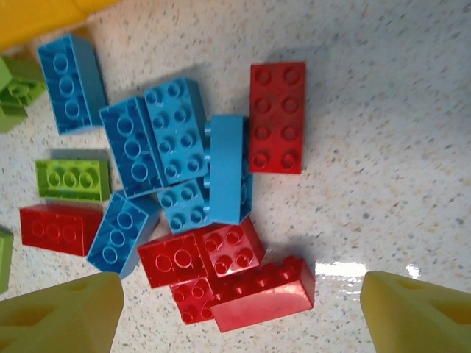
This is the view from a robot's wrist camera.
- Is the lime green lego @ <64, 179> down or up from the blue lego @ <68, 59> as it appears in the image?
- down
- Is the blue brick @ <129, 220> within 10 inches of the gripper's fingertips, taking the shortest straight path? Yes or no?
- yes
- Assuming the gripper stays put, which way should the blue lego @ <68, 59> be moved to align with it? Answer left or right.
- right
- Hey, is the lime green lego @ <64, 179> off to the right of your fingertips? Yes or no?
- no
